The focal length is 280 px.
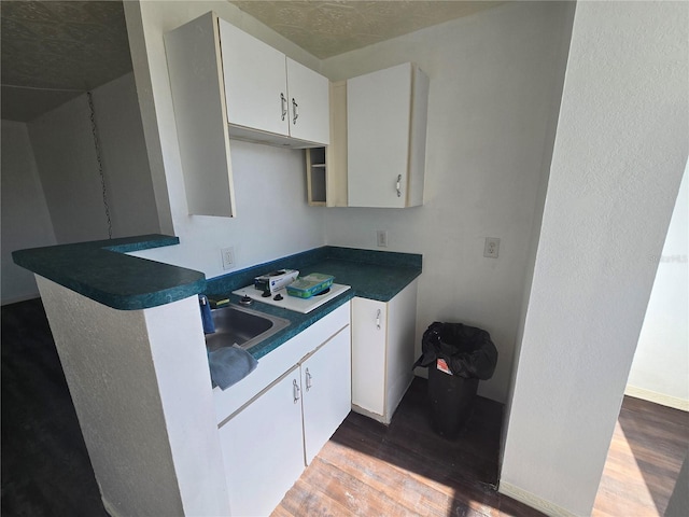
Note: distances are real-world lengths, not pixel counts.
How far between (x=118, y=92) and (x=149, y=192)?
0.85m

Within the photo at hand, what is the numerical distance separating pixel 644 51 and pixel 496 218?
0.92 meters

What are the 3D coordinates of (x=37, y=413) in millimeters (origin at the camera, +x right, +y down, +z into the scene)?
(-2010, 1010, 1822)

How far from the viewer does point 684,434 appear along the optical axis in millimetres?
1582

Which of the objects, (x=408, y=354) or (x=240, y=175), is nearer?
(x=240, y=175)

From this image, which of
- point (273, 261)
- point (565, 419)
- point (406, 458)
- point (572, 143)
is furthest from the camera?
point (273, 261)

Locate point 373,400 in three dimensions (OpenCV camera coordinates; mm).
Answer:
(175, 867, 1707)

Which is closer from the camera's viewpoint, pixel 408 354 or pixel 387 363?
pixel 387 363

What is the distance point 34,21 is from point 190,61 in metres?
1.12

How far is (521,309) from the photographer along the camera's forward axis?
1.53m

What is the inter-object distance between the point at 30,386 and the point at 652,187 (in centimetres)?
368

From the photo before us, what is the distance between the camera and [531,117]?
1.48 meters

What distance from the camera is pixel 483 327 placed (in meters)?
1.81

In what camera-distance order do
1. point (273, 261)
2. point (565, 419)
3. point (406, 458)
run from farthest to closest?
point (273, 261), point (406, 458), point (565, 419)

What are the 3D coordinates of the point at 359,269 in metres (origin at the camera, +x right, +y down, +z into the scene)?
(0.10, 0.08, 1.98)

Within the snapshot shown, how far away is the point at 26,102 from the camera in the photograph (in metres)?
2.80

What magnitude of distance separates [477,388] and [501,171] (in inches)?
53.3

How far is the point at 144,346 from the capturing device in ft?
1.95

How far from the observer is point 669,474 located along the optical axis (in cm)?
138

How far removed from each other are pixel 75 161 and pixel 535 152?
4223 mm

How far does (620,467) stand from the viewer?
142 centimetres

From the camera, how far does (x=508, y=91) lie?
1.51m

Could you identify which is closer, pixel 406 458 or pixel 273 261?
pixel 406 458
